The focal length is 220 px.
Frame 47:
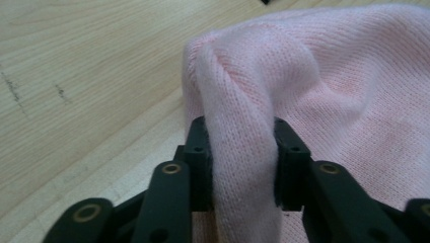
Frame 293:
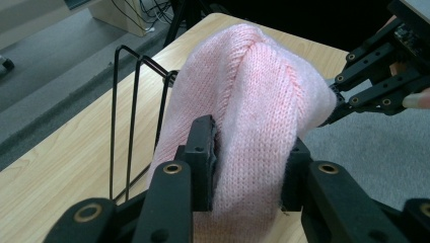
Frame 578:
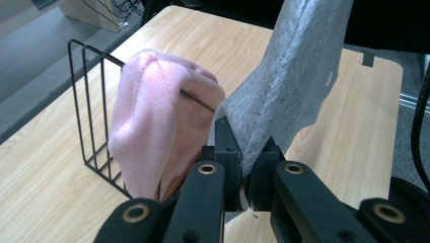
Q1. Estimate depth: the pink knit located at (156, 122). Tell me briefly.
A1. It's about 19.2 cm away.

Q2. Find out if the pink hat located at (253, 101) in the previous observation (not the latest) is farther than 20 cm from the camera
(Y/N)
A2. N

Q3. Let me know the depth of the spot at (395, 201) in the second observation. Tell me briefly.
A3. Its depth is about 26.1 cm.

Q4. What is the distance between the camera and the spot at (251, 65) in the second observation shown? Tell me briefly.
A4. About 9.1 cm from the camera.

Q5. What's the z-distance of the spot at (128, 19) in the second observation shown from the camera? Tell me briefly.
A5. Somewhere near 148.6 cm.

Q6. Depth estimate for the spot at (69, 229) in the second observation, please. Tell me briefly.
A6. That's 5.0 cm.

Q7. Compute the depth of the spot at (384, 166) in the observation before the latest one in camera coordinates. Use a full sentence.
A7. The spot at (384, 166) in the observation before the latest one sits about 29.0 cm away.

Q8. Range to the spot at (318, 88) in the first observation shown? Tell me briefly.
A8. Somewhere near 11.9 cm.

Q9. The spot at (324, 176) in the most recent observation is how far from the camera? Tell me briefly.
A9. Looks like 32.9 cm.

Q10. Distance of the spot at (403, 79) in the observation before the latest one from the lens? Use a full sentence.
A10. The spot at (403, 79) in the observation before the latest one sits about 17.4 cm away.

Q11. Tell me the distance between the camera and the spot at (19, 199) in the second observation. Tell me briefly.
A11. Maybe 28.5 cm.

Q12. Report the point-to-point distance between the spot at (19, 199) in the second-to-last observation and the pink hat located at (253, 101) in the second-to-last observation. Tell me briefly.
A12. Roughly 35.3 cm in a straight line.

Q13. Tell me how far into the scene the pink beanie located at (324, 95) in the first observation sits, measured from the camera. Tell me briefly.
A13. It's roughly 11.8 cm from the lens.

